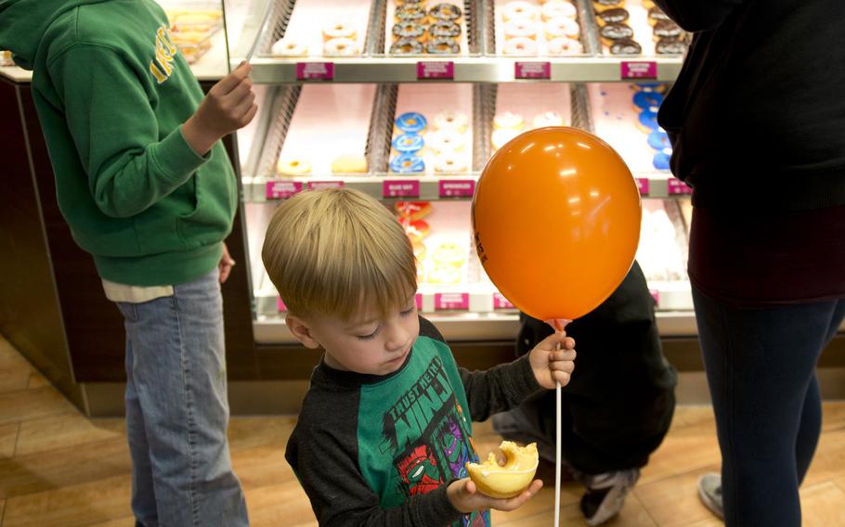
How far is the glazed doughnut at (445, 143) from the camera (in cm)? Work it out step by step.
Opposite edges: (427, 142), (468, 140)
Physical span ~ 12.6 cm
Span in the image = sqrt((468 - 427)**2 + (142 - 140)**2) = 41 px
Focal length ~ 860 px
Distance from the camera = focal length * physical span / span in the image = 860 * 12.6 / 41 = 264.3 cm
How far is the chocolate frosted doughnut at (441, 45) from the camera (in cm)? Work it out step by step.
Opposite edges: (425, 45), (460, 45)
Physical span ~ 9.9 cm
Span in the image = 460 - 425 = 35 px
Distance from the camera = focal length * physical span / span in the image = 860 * 9.9 / 35 = 243.3 cm
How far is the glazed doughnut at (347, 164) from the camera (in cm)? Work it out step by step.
Opposite edges: (330, 165), (368, 165)
Physical span ~ 11.2 cm
Span in the image = 368 - 330 = 38 px
Distance from the camera = focal length * physical span / span in the image = 860 * 11.2 / 38 = 253.5 cm
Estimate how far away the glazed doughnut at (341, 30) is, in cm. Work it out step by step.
Opposite edges: (322, 32), (357, 31)
Physical span ~ 10.3 cm
Span in the image = sqrt((357 - 322)**2 + (32 - 31)**2) = 35 px
Distance from the camera = focal length * physical span / span in the image = 860 * 10.3 / 35 = 253.1 cm
